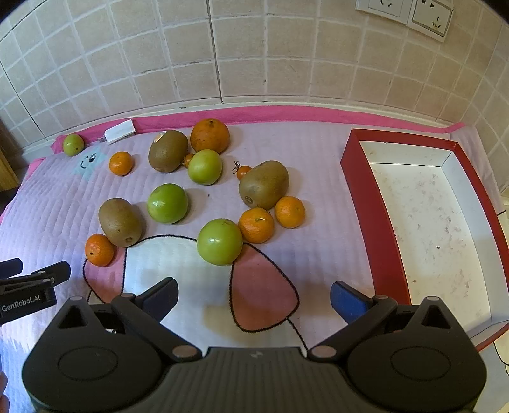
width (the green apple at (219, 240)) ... 49mm
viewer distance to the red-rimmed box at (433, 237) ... 276mm
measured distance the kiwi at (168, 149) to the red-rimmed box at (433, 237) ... 402mm
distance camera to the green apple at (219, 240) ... 246mm
